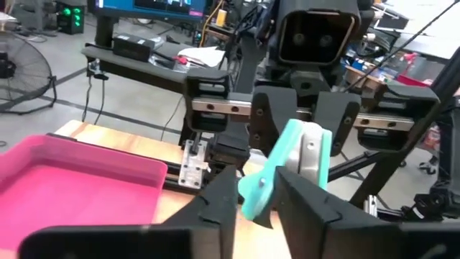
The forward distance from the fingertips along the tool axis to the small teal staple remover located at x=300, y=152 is 1.6 cm.
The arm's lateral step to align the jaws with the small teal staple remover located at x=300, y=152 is 2.6 cm right.
